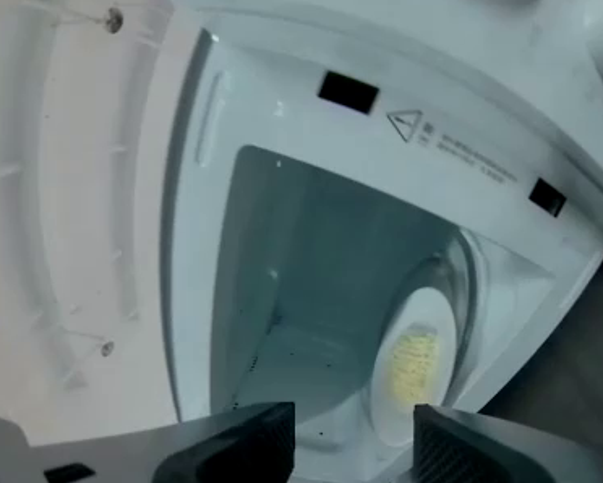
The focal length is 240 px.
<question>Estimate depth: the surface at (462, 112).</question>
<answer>Close to 8.4 cm.</answer>
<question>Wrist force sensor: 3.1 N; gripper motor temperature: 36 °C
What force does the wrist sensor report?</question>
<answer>The wrist force sensor reports 3.1 N.</answer>
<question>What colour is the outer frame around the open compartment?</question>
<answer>White</answer>
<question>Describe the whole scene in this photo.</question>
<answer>A wrist or gripper camera looks into an open white appliance that resembles a microwave, with its door swung open on the left. Inside the grey-looking cavity, a white oval dish holding something pale yellow sits near the lower right. Two dark gripper fingers show along the bottom edge, and the frame of the appliance has a printed warning label and two black rectangles.</answer>
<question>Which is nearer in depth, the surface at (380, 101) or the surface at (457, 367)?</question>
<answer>The closer one is the surface at (380, 101).</answer>
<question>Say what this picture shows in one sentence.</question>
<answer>A robot's or hand-held gripper is in front of an open, white, microwave-like appliance with a dish of something pale yellow inside.</answer>
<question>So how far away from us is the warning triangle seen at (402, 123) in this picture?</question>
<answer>Looks like 9.2 cm.</answer>
